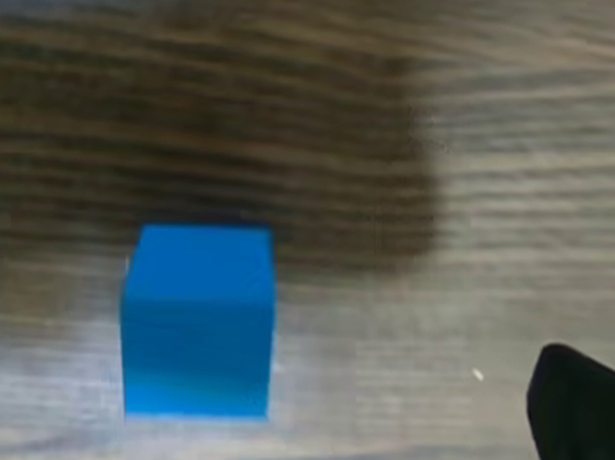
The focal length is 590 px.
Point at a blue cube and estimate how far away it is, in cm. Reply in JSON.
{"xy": [198, 320], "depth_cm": 9.7}
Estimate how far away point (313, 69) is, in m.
0.11
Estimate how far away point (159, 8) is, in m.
0.10
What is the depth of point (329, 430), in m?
0.14
